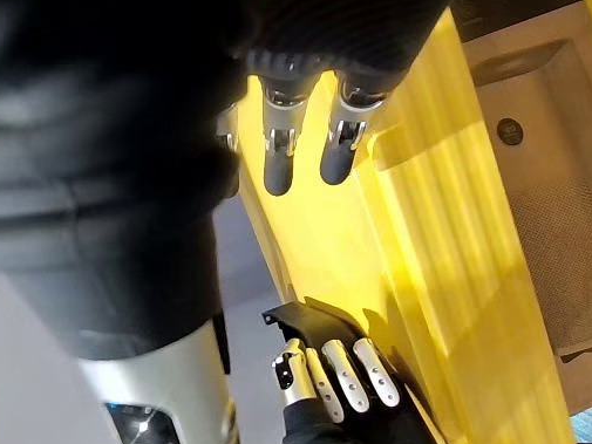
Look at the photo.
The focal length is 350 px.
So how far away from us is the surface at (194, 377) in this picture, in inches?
Estimated at 3.4in.
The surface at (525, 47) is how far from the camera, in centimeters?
About 46.0cm from the camera.
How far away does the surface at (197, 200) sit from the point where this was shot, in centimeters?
Roughly 6.5cm from the viewpoint.
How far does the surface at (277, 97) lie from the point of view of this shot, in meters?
That's 0.135m.
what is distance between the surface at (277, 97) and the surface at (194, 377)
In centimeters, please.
roughly 10.0cm
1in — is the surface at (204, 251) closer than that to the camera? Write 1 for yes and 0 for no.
0
